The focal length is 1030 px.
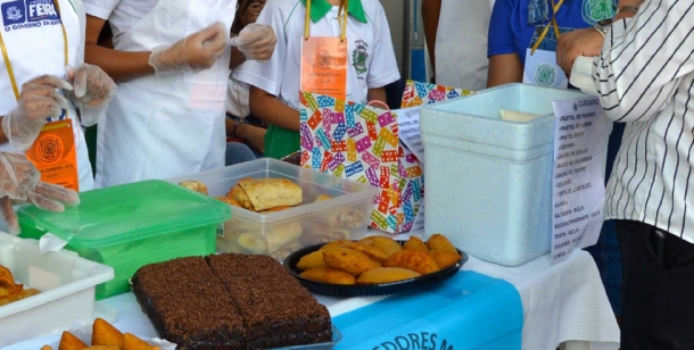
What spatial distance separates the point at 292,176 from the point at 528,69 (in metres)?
0.68

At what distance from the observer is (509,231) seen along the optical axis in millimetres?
2119

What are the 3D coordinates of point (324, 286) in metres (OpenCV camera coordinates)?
(-0.04, 0.20, 1.90)

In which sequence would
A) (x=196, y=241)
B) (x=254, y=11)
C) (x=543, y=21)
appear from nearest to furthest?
(x=196, y=241), (x=543, y=21), (x=254, y=11)

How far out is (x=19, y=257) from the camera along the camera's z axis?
185 centimetres

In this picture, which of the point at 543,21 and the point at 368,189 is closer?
the point at 368,189

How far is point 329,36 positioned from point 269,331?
1327mm

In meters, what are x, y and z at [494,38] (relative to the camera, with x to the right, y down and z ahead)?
(0.39, -0.36, 2.72)

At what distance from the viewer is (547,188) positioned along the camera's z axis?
6.98 ft

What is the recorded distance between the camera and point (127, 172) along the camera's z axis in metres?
2.77

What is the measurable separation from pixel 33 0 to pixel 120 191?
20.4 inches

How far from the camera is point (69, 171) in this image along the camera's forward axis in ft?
6.87

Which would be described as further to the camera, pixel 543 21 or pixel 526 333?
pixel 543 21

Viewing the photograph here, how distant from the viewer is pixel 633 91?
1.80 meters

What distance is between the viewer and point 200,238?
1992 millimetres

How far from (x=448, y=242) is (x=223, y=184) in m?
0.56

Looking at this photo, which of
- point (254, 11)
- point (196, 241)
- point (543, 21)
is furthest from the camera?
point (254, 11)

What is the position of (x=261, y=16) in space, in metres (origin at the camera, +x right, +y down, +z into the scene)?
(-0.25, -0.47, 3.03)

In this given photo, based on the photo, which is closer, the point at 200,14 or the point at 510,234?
the point at 510,234

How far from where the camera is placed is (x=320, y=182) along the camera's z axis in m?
2.31

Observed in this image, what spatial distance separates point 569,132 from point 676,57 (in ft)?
1.24

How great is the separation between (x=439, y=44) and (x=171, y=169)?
4.48 ft

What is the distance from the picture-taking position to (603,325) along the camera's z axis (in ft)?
7.46
